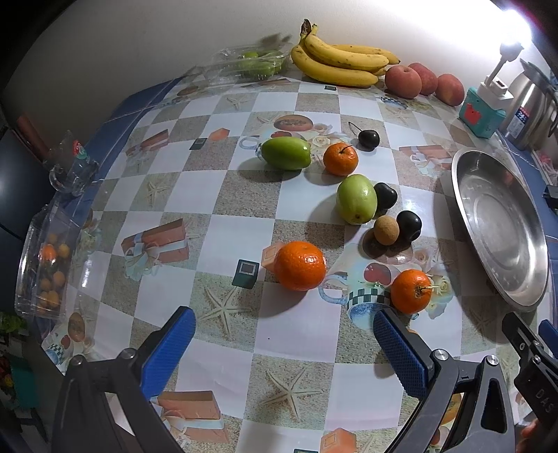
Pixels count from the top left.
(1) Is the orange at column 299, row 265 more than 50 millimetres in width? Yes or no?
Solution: no
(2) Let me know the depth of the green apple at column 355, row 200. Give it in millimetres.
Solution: 168
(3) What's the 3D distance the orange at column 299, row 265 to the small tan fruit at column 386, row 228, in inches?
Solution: 3.3
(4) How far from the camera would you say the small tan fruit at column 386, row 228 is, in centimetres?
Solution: 17.0
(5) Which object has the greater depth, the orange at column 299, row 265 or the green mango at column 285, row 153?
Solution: green mango
